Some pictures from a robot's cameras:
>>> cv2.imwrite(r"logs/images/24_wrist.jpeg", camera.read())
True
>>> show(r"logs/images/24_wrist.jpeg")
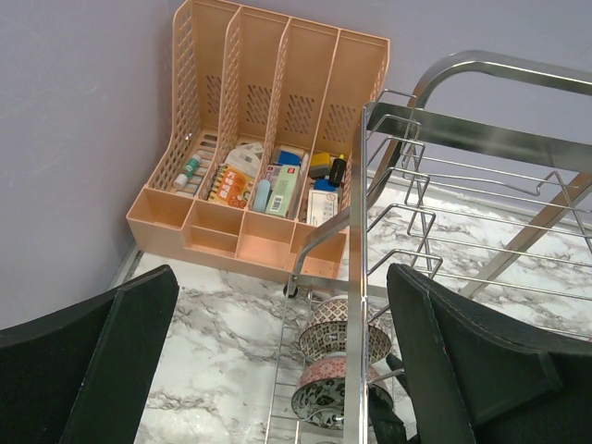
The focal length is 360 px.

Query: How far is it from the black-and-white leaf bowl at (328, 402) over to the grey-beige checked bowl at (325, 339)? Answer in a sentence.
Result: They're about 7.0 centimetres apart.
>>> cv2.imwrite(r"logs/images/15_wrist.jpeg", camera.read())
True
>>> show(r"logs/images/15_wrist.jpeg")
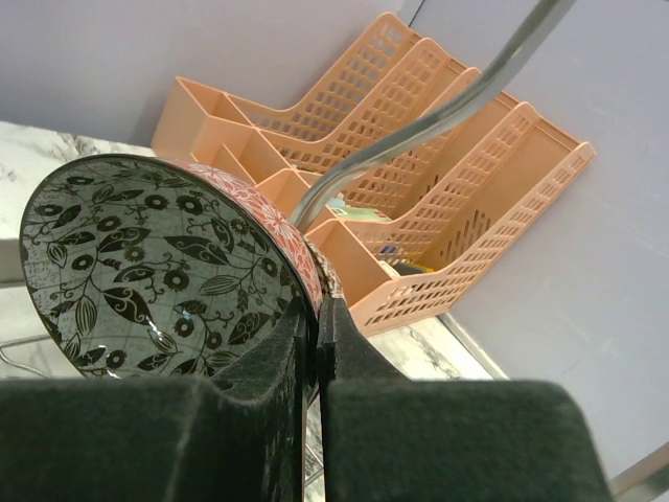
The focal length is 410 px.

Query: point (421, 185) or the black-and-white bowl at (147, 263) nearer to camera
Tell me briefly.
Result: Going with the black-and-white bowl at (147, 263).
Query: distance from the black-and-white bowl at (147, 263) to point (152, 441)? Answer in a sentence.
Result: I get 16.0 centimetres.
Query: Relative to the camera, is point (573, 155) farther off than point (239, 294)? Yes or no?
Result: yes
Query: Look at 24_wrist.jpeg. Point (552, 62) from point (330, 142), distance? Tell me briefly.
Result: Roughly 39.0 centimetres in a straight line.
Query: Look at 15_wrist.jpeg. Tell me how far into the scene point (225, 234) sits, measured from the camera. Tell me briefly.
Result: Estimated at 16.9 centimetres.
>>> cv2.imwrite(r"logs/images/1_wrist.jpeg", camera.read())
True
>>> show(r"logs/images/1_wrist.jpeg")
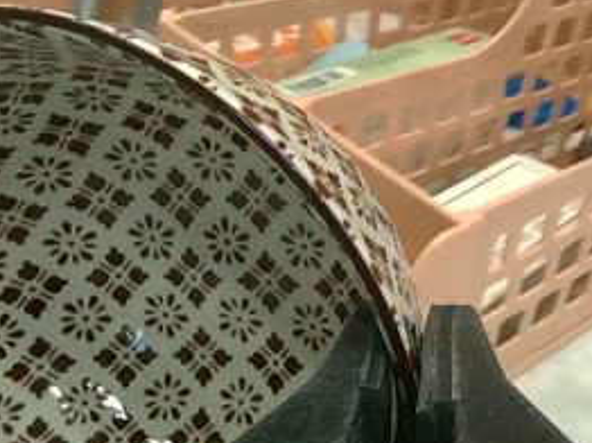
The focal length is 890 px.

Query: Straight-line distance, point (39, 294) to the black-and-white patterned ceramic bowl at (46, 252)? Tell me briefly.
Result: Somewhere around 0.9 centimetres.
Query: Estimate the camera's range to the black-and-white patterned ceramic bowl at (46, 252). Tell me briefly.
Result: Maybe 17.5 centimetres.
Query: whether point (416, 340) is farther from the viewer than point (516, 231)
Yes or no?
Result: no
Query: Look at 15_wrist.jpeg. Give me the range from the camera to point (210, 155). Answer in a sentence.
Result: The depth is 44.4 centimetres.
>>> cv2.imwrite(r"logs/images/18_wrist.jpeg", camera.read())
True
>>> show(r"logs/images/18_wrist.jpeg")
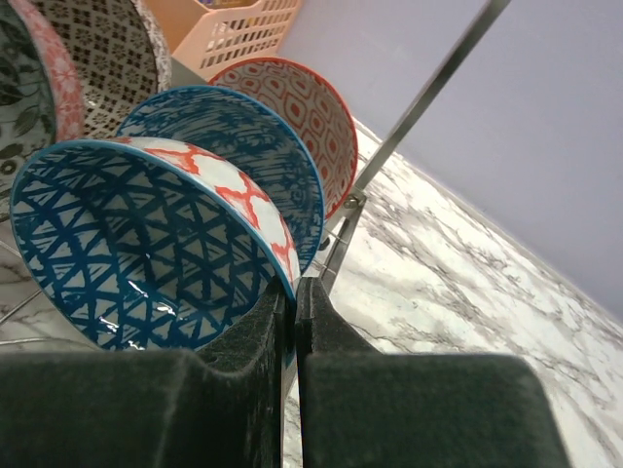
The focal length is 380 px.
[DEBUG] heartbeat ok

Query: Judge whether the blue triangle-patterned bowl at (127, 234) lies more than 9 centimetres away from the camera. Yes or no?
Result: yes
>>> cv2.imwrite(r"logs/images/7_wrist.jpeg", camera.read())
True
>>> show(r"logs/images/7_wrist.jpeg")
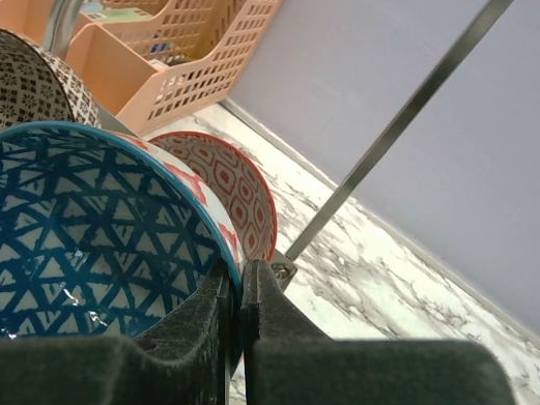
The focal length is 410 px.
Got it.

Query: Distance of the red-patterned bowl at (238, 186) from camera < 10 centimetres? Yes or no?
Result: no
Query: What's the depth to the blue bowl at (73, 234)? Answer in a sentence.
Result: The camera is 16.9 centimetres from the blue bowl at (73, 234).
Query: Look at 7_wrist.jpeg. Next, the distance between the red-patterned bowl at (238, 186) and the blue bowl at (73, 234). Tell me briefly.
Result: About 10.9 centimetres.
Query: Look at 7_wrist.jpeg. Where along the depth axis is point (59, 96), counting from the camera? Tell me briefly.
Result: 23.0 centimetres or so.
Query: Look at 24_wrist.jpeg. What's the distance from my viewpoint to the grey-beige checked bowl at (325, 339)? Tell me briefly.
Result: Depth: 43.4 centimetres.
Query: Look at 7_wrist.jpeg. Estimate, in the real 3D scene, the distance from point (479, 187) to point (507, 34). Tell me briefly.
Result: roughly 20.5 centimetres
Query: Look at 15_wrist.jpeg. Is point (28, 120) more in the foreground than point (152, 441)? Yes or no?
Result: no
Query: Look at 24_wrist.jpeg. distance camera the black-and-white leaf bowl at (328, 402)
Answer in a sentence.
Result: The black-and-white leaf bowl at (328, 402) sits about 40.8 centimetres away.
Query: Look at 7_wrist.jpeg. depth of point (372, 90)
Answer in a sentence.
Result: It's roughly 59.3 centimetres from the lens.
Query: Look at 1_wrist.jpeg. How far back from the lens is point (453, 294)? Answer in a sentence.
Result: The depth is 26.4 centimetres.
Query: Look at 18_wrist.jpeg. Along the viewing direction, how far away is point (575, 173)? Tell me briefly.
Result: Around 57.8 centimetres.
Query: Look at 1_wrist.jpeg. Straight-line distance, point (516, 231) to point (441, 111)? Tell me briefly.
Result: roughly 9.5 centimetres
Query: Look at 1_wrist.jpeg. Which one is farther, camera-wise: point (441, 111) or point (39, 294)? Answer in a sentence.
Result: The farther one is point (441, 111).
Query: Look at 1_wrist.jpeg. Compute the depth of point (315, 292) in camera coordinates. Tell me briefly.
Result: Roughly 15.9 centimetres.
